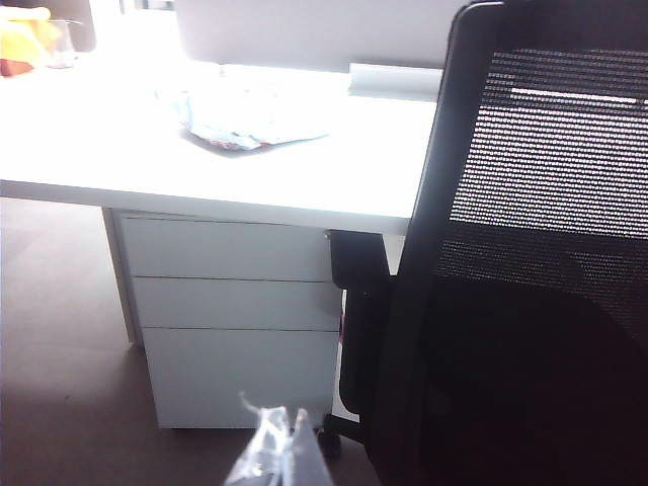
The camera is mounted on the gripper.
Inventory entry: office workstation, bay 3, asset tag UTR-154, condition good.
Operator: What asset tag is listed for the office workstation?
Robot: The asset tag listed is UTR-154.
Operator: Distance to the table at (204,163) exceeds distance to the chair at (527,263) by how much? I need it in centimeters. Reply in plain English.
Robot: The camera's distance to the table at (204,163) is greater than its distance to the chair at (527,263) by 15.9 cm.
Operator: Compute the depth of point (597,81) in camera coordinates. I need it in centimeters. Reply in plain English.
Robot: Along the camera's viewing axis, point (597,81) is 35.4 cm out.
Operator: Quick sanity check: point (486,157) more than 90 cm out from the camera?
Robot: No
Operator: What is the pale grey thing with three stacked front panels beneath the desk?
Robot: It is a drawer cabinet.
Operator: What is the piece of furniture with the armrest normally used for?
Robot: Sitting on.
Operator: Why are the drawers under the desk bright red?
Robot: They aren't red; they're pale grey.
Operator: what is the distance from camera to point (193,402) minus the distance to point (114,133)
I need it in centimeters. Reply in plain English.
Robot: How much farther point (193,402) is than point (114,133) from the camera: 37.9 cm.
